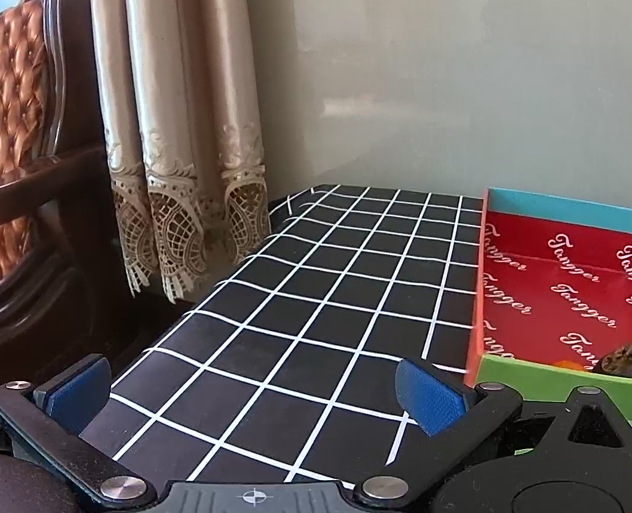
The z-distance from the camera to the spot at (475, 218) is 452 millimeters.
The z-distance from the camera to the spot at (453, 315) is 292 millimeters.
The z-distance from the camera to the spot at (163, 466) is 178 millimeters.
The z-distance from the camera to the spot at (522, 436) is 87 millimeters.
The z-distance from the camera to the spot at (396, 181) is 592 millimeters.
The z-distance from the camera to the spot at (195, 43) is 507 millimeters.
